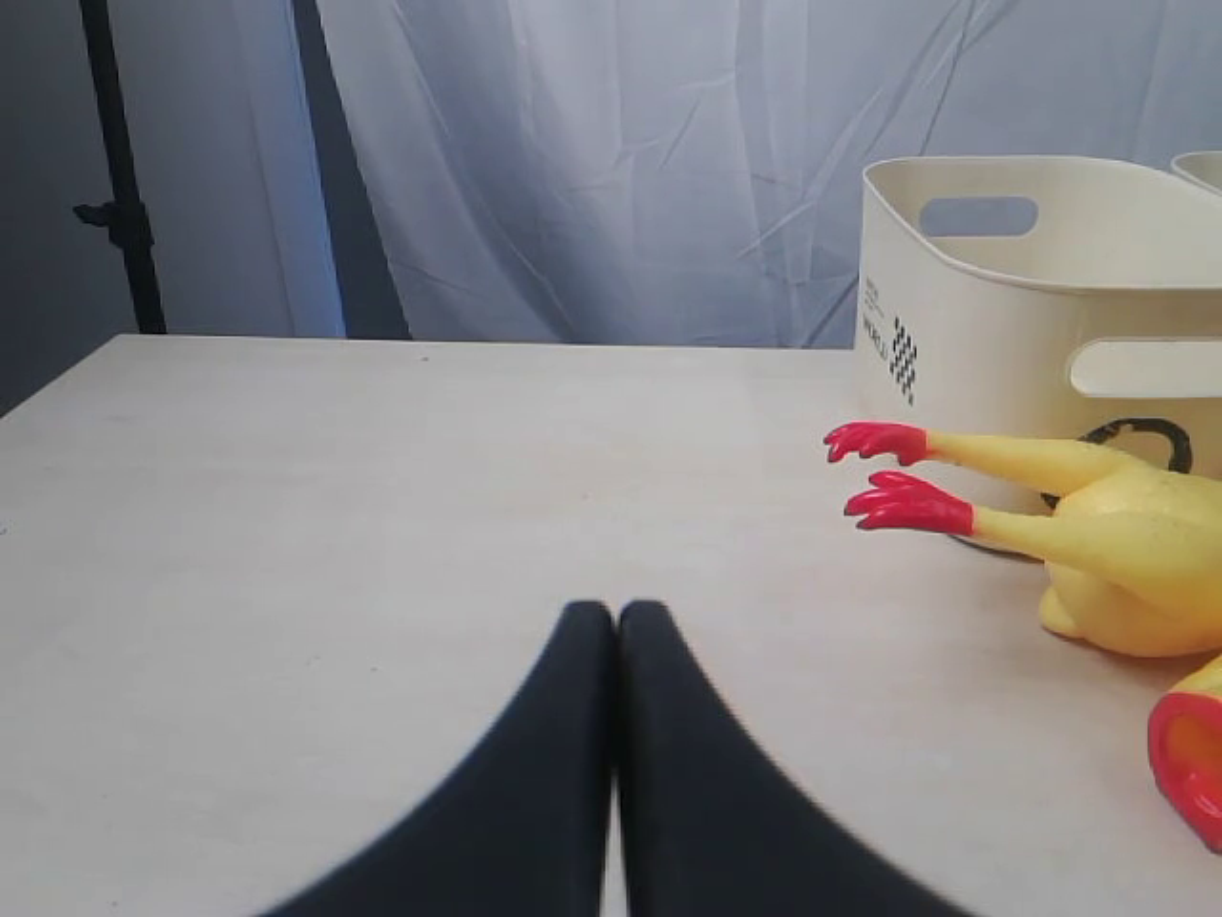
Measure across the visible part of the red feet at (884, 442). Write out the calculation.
Actual size ≈ 4.1 cm
Edge pixels: (825, 440), (926, 445)
Apparent size = √((926 - 825)² + (445 - 440)²) = 101 px
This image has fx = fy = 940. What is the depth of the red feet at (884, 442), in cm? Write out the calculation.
Depth = focal length × actual size / apparent size = 940 × 4.1 / 101 = 38.2 cm
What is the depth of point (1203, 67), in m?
0.71
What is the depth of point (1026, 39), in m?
0.72
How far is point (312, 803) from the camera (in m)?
0.34
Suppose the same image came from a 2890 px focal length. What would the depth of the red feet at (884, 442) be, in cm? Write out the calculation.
Depth = focal length × actual size / apparent size = 2890 × 4.1 / 101 = 117.3 cm
